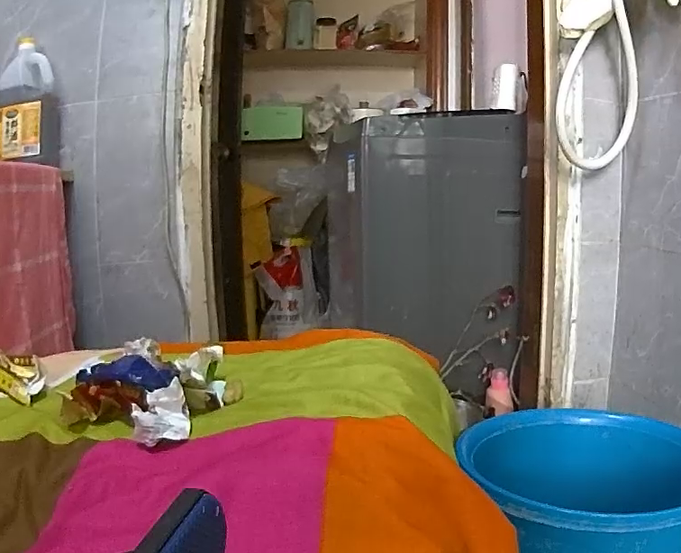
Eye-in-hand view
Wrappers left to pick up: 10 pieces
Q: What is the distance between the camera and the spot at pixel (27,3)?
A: I'd say 860 mm.
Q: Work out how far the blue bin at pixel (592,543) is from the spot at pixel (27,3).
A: About 1215 mm.
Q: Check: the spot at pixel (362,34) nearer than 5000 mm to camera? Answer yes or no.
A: yes
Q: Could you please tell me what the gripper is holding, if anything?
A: Nothing that can be seen
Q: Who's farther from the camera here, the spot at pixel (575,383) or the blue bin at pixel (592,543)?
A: That would be the spot at pixel (575,383).
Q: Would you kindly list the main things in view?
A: Colourful fabric, crumpled wrappers, tub, grey appliance, shelves, jug, pink cloth, white hose
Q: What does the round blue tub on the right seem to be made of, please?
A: Plastic
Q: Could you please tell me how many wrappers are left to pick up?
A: There are 10 pieces left to pick up.
